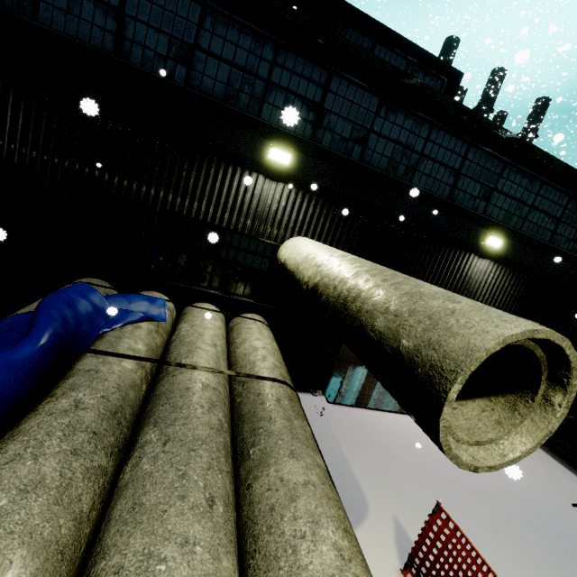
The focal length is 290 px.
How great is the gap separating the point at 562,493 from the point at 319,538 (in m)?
8.55

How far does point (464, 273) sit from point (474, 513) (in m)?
5.49

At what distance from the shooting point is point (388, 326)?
2375 millimetres

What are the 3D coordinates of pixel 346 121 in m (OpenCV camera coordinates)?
(1.28, -3.68, 6.35)

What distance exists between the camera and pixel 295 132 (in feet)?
20.3

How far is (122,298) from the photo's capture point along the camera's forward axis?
4.73 metres

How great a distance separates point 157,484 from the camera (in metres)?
2.23

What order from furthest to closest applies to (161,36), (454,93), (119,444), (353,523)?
(454,93) > (161,36) > (353,523) > (119,444)

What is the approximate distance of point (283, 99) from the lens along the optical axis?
19.6 ft

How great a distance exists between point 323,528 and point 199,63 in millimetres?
7212

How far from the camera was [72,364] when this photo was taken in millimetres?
3287

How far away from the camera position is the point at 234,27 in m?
5.45

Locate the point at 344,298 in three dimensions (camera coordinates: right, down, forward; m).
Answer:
(0.62, 0.11, 3.17)

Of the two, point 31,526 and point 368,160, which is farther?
point 368,160

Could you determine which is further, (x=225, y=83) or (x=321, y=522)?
(x=225, y=83)

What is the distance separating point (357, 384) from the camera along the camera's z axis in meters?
9.01

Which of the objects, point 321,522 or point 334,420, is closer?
point 321,522

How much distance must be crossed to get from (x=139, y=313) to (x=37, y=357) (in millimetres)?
2089

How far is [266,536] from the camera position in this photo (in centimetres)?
225

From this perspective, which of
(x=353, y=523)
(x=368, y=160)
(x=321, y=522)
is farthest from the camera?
(x=368, y=160)

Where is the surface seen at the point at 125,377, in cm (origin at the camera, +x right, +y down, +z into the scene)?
(-189, 103, 336)

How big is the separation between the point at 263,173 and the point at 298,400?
4.57 metres

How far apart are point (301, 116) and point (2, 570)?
7.13m
